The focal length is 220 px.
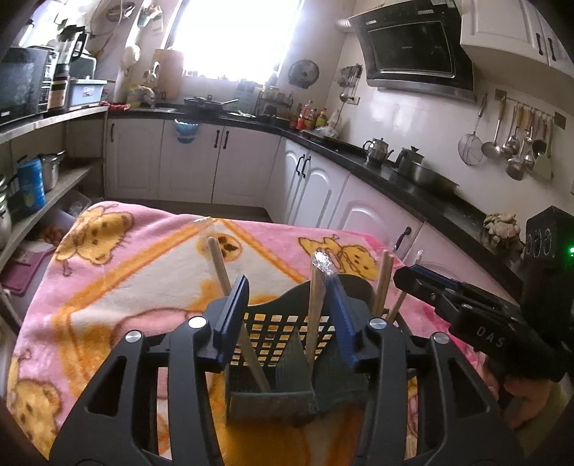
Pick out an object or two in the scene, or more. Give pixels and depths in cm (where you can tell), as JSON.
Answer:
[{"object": "black counter", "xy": [395, 169]}, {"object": "pink cartoon blanket", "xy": [118, 272], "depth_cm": 27.7}, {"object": "dark slotted utensil holder", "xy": [276, 362], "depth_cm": 21.1}]

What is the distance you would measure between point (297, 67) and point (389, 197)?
174.0 centimetres

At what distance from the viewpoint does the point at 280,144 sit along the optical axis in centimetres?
151.5

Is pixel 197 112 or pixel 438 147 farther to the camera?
pixel 197 112

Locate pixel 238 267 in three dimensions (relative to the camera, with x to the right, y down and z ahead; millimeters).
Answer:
(-85, 69, 386)

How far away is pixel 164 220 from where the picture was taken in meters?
0.436

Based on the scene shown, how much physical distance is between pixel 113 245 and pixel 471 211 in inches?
50.75

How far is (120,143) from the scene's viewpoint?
3.573ft

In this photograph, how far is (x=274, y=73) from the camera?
1719 mm

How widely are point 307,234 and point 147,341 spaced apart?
515 mm

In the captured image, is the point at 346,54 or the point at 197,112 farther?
the point at 346,54

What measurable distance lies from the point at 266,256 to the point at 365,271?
0.231 meters

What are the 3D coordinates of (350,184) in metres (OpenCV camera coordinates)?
(0.256, -0.176, 0.852)

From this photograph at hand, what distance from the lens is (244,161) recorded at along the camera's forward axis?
1504 mm

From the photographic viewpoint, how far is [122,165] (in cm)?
116.8

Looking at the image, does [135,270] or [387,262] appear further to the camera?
[135,270]

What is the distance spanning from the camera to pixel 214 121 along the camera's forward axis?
4.190ft

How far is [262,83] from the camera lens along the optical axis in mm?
1699
